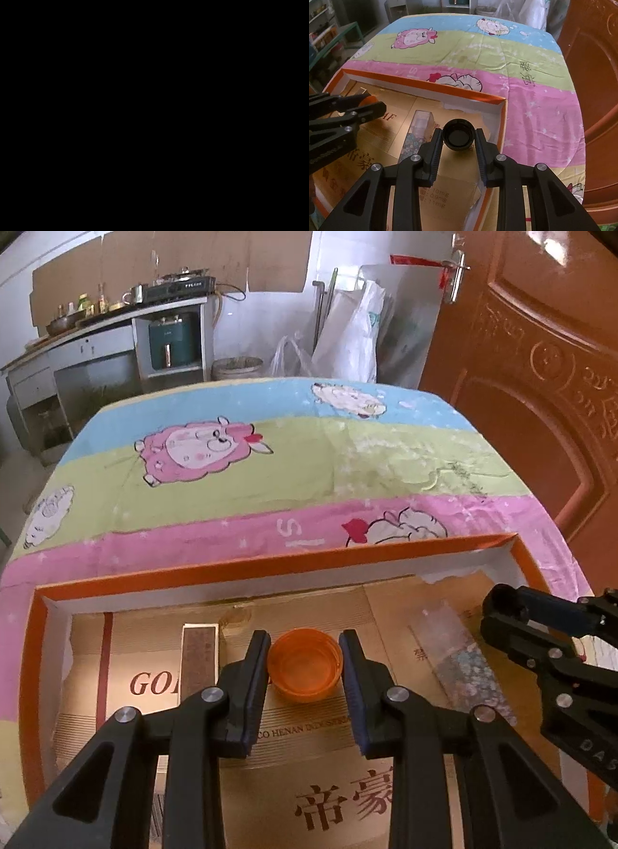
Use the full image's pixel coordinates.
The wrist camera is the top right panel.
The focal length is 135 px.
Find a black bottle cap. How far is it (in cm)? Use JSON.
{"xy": [458, 137], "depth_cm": 12.2}
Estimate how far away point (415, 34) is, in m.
0.296
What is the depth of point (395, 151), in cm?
12.8
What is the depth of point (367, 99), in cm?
14.6
